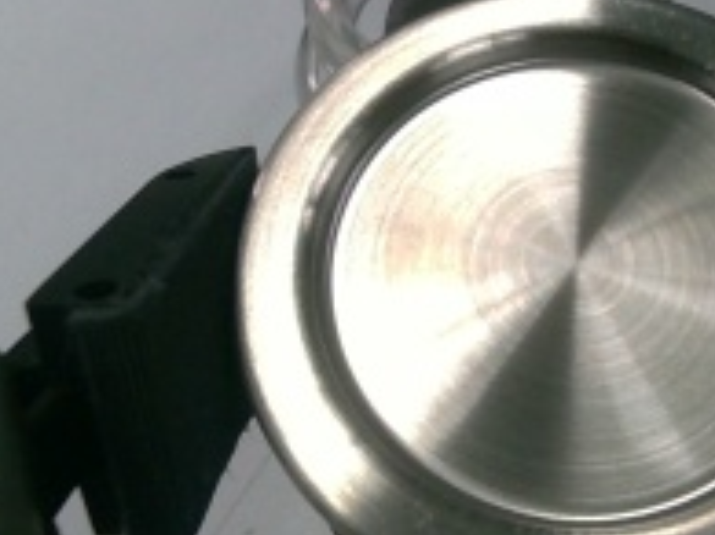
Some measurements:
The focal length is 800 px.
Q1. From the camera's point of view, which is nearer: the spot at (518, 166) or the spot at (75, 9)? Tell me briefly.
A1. Should be the spot at (518, 166).

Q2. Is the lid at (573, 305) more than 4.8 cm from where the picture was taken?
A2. Yes.

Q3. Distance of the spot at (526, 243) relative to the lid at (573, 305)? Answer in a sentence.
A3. I get 0.9 cm.

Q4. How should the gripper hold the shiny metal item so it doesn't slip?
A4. Grip it firmly but gently by its outer rim, since the smooth metal could slide.

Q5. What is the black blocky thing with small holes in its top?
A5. It looks like a finger or jaw of the gripper.

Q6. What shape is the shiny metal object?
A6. It is round, with a raised rim around a flat circular middle.

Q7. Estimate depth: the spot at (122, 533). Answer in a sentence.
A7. That's 8.5 cm.

